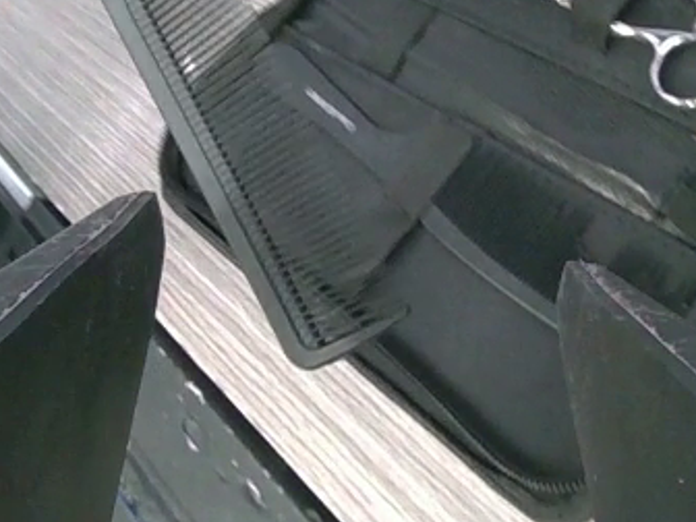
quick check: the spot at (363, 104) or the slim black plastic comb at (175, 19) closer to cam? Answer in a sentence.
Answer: The nearer one is the slim black plastic comb at (175, 19).
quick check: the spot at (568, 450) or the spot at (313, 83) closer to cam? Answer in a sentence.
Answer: The nearer one is the spot at (568, 450).
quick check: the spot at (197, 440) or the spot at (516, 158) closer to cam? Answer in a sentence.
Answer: The nearer one is the spot at (516, 158).
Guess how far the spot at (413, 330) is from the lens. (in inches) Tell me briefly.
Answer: Close to 11.5 inches.
